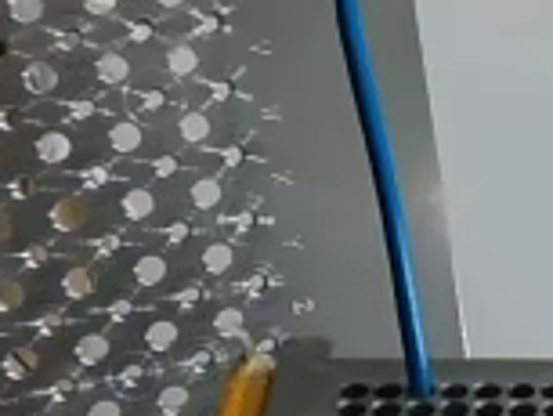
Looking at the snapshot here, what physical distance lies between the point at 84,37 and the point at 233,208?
0.211ft

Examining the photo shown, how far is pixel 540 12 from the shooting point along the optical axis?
34.8cm

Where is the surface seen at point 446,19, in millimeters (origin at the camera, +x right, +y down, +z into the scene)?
(54, -60, 344)

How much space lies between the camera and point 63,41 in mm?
328

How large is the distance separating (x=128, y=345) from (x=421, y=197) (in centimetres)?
9.9

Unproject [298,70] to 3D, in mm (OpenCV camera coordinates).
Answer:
(7, -42, 334)

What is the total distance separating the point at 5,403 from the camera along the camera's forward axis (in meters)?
0.330

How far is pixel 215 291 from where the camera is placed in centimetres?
33.4

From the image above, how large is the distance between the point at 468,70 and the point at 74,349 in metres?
0.148

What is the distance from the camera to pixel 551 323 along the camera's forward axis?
0.356m

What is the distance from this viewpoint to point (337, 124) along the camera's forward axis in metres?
0.336

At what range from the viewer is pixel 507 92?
349 millimetres

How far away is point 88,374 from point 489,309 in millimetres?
127

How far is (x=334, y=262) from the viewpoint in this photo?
0.337m

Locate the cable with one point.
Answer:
(374, 103)
